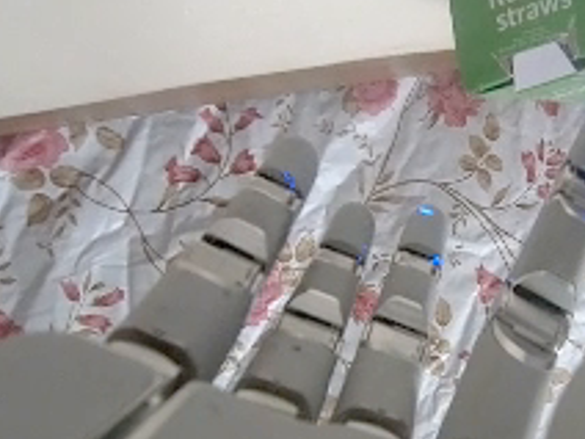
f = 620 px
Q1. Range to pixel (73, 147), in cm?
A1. 58.7 cm from the camera.

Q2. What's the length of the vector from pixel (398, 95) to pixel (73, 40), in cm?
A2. ~35.3 cm

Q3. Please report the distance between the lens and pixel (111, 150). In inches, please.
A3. I'd estimate 23.3 in.

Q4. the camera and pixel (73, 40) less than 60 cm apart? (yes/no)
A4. yes

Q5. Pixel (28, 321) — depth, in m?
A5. Estimated at 0.578 m.

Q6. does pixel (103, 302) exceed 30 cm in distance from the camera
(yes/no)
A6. yes

